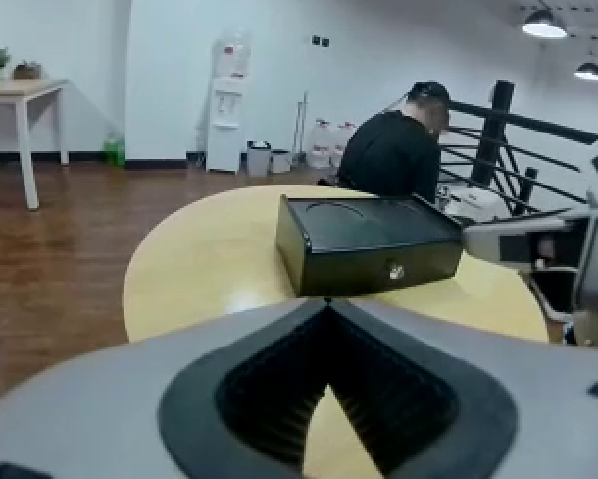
**Question:** I want the depth gap: how far behind point (97, 230) is point (583, 85)? Use cm. Number only.
**Answer:** 181

**Question:** What depth would a depth sensor at the camera report for point (538, 93)? Use cm. Number only.
**Answer:** 413

**Question:** If I'm looking through this camera, how far away is point (263, 53)? Use cm. Number only.
**Answer:** 241

**Question:** How far into the scene is point (553, 48), counting from the camera? Use cm. Number only.
**Answer:** 353

